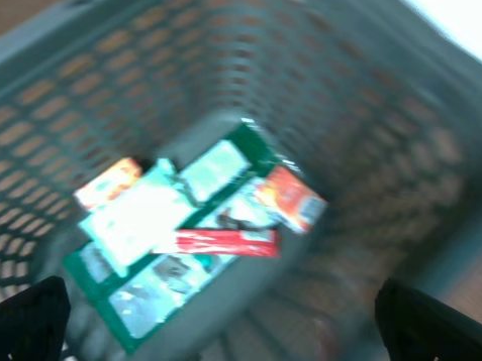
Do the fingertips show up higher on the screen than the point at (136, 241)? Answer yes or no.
no
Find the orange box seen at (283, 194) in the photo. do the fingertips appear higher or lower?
lower
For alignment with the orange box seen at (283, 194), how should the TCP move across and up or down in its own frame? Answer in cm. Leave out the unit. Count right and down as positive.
8.1, 12.6
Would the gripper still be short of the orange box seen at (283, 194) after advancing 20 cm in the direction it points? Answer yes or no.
yes
